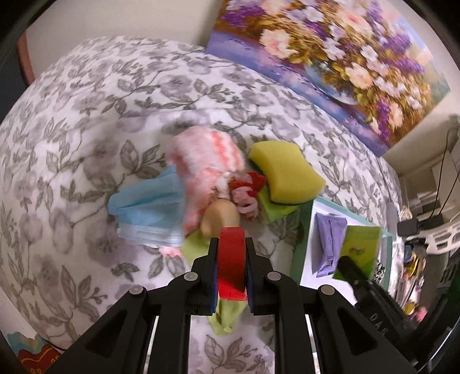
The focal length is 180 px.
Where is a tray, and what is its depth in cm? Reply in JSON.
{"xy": [305, 239], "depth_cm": 21.5}
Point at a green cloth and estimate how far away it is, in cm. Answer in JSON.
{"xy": [227, 315], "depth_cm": 16.9}
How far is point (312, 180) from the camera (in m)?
0.20
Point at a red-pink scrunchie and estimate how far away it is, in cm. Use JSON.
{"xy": [247, 190], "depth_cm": 20.0}
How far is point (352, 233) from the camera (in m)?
0.16
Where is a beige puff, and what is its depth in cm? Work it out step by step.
Pixel: (221, 219)
Edge pixels: (200, 227), (237, 208)
Span in the image = sqrt((237 - 200)^2 + (227 - 208)^2) = 42 px
Physical span: about 4.5 cm
Depth = focal length * physical span / span in the image = 180 * 4.5 / 42 = 19.3 cm
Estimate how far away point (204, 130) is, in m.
0.18
